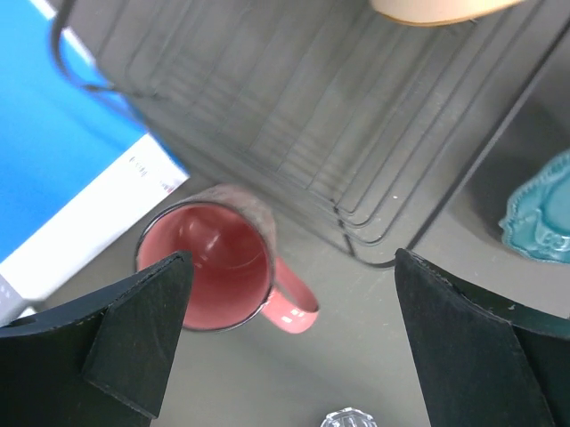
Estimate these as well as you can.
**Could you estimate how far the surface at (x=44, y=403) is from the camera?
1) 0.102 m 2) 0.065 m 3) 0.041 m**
2

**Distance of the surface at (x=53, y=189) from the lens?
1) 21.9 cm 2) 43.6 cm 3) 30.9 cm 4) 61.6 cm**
3

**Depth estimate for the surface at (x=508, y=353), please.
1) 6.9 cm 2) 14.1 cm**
1

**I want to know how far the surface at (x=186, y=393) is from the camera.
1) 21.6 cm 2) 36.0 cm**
2

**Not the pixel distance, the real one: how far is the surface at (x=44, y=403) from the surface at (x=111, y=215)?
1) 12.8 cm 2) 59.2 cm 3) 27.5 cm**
3

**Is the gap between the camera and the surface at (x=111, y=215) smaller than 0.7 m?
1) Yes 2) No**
1

